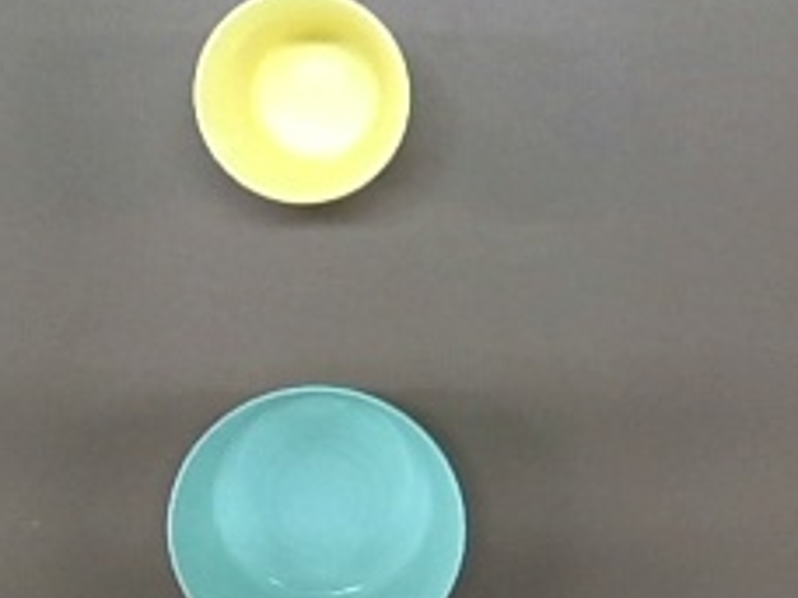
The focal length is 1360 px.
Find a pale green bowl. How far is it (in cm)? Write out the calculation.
Pixel: (313, 505)
Endpoints: (169, 528), (463, 528)
Size in pixels = 463 - 169 = 294 px
Real size ~ 12.3 cm
Depth = focal length * real size / size in pixels = 1360 * 12.3 / 294 = 56.9 cm
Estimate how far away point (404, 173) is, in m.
0.571
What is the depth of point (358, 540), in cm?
59.7
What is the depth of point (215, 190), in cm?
57.0
